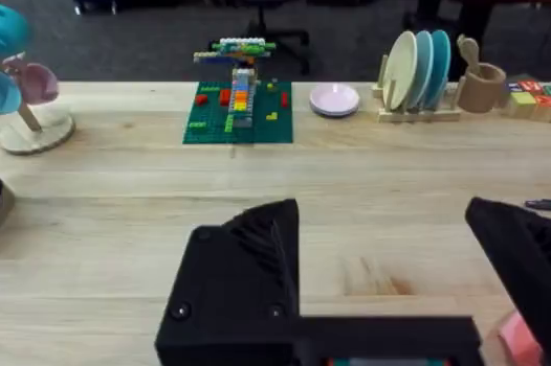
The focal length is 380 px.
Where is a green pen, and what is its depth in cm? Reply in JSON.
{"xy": [545, 204], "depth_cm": 47.3}
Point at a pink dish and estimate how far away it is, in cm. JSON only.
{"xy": [335, 98], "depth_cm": 62.3}
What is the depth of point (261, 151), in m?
0.549
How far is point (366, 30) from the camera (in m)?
2.753
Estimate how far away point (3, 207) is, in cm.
45.7
